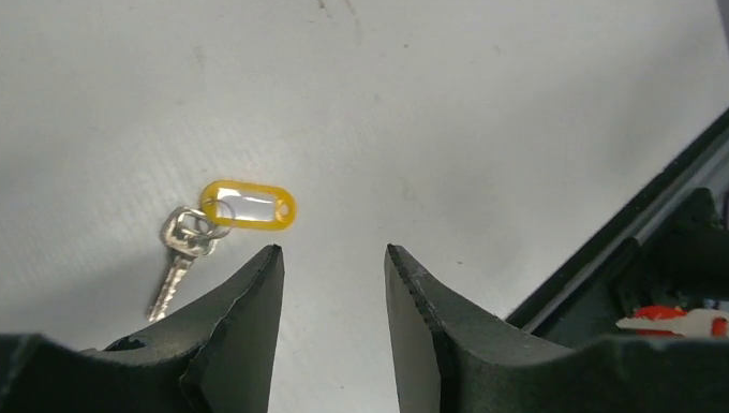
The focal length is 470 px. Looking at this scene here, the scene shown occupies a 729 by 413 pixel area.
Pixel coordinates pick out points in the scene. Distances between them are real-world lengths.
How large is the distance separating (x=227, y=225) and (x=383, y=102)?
119 mm

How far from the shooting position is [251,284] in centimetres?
10.4

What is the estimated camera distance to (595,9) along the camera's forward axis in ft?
1.308

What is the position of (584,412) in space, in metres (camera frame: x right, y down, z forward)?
(0.017, 0.016, 0.037)

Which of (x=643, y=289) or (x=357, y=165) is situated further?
(x=643, y=289)

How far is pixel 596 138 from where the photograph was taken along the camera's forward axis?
1.282ft

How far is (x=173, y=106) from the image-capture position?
215 millimetres

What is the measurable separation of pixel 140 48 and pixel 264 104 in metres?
0.063

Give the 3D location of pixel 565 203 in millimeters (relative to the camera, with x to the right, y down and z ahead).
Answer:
(155, -3, 366)

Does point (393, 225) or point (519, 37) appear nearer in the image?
point (393, 225)

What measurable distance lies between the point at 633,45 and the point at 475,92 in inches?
8.24

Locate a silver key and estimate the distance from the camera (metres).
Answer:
(177, 261), 0.213 metres

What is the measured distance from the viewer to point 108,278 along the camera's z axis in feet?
0.650

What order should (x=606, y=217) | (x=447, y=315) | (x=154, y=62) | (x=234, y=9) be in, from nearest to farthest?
(x=447, y=315) → (x=154, y=62) → (x=234, y=9) → (x=606, y=217)

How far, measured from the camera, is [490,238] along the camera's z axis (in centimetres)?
32.2

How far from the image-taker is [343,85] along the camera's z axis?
0.869ft

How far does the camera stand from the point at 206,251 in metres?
0.220

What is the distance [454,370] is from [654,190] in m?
0.450

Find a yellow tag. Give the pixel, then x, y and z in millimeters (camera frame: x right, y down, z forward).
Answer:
(247, 205), at (-59, -1, 232)
